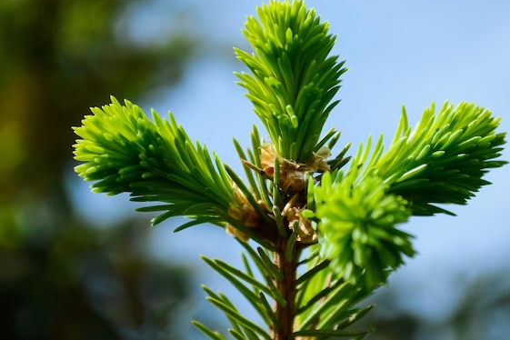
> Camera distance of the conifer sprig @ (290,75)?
21.0 cm
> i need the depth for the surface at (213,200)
20.9 cm
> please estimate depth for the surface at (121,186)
19.8 cm
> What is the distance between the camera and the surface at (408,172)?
19.6 cm
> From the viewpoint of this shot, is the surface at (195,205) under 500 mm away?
yes
